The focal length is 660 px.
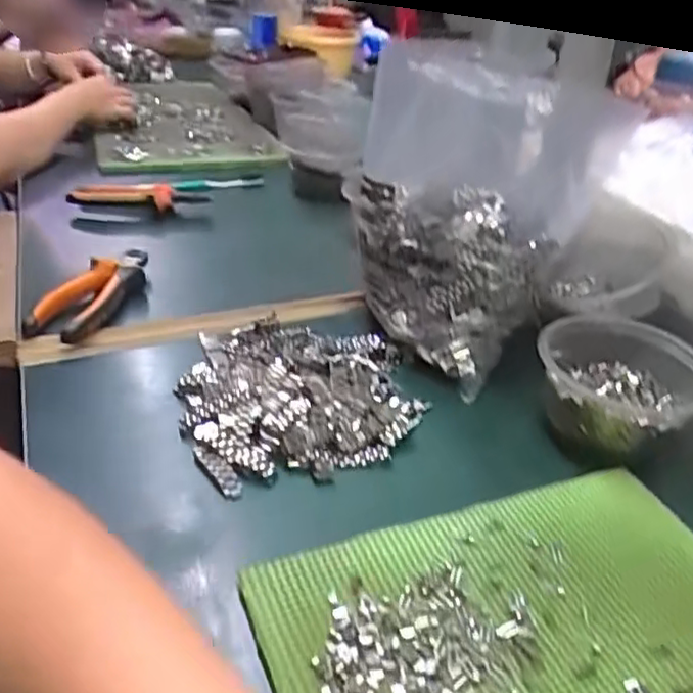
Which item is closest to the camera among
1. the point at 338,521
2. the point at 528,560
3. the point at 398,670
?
the point at 398,670

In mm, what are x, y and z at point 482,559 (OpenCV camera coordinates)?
(75, 116, 363)

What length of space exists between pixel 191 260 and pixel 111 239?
3.74 inches

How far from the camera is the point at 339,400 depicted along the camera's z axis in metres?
0.47

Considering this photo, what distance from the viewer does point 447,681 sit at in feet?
0.98

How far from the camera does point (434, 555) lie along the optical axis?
14.23 inches

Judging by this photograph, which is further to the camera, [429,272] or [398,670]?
[429,272]

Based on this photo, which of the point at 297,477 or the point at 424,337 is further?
the point at 424,337

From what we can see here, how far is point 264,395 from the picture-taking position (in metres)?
0.45

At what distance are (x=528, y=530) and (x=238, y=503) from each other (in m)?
0.17

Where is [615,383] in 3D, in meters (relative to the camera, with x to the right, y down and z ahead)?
(0.202, 0.028, 0.498)

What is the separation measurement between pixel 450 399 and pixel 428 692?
243mm

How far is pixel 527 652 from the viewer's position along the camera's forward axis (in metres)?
0.32

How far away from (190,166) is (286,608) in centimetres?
83.3

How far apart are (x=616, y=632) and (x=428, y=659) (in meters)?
0.10

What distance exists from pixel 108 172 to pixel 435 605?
88.0 cm

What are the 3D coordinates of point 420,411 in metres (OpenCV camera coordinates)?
(0.054, 0.047, 0.483)

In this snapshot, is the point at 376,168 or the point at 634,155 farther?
the point at 634,155

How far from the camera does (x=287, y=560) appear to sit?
352 millimetres

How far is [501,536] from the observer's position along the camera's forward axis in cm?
37.9

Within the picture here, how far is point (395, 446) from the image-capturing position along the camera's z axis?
0.45m

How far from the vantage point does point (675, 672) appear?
12.42 inches

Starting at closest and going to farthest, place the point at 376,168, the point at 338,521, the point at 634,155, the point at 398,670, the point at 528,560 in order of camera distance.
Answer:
the point at 398,670
the point at 528,560
the point at 338,521
the point at 376,168
the point at 634,155
